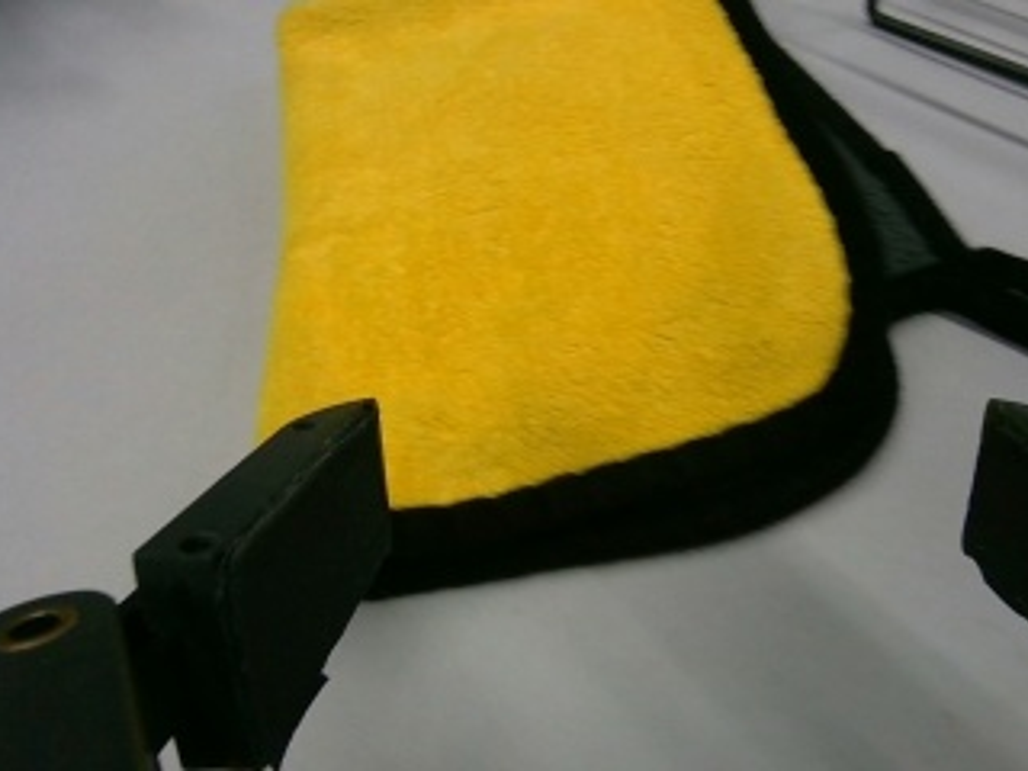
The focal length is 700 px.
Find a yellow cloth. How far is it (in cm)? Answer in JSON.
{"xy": [563, 281], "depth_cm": 16.8}
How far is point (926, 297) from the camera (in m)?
0.170
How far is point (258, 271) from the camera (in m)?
0.200
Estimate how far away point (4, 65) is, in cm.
27.7
